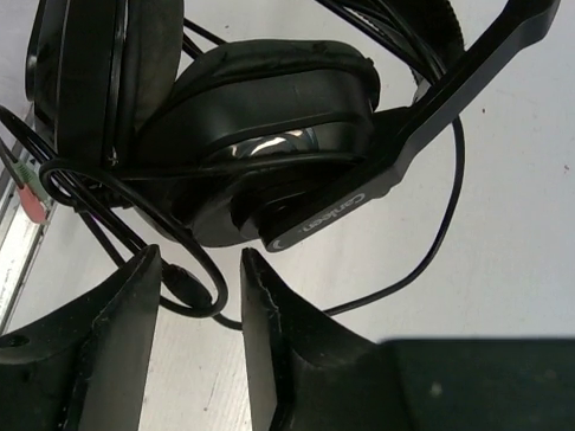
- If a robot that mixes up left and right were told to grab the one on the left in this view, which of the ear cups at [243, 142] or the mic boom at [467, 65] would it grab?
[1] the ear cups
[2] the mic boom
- [2] the mic boom
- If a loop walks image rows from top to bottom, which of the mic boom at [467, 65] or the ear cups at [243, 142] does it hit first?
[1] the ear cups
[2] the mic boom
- [2] the mic boom
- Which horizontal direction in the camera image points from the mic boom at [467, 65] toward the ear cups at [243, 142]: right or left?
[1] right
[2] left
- [2] left
